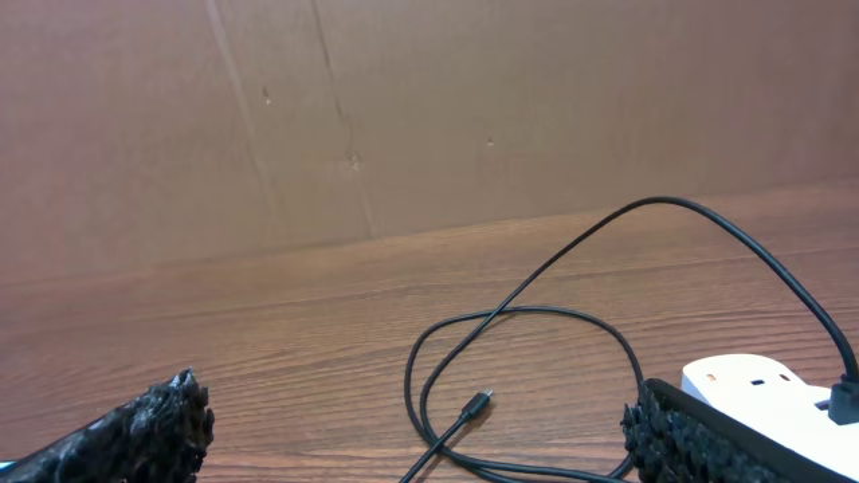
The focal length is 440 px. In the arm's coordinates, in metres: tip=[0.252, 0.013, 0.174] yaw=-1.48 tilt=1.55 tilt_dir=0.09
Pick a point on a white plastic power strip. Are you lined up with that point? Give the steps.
White plastic power strip: pixel (746, 384)
Going straight down, the gripper lands: below the image
Error right in the image ≈ 0.177 m
Error up in the image ≈ 0.137 m
Image right, in the arm's axes = (cos(yaw), sin(yaw)) = (cos(-1.48), sin(-1.48)) = (0.091, -0.996)
Image up, in the arm's axes = (-sin(yaw), cos(yaw)) = (0.996, 0.091)
Move = error right × image right + error up × image up = 0.177 × (0.091, -0.996) + 0.137 × (0.996, 0.091) = (0.153, -0.164) m
Goal = tip + move = (0.252, 0.013) + (0.153, -0.164) = (0.405, -0.151) m
Distance to move = √(0.153² + (-0.164)²) = 0.224 m
Lined up (within 0.02 m)? 0.224 ≥ 0.02, so no
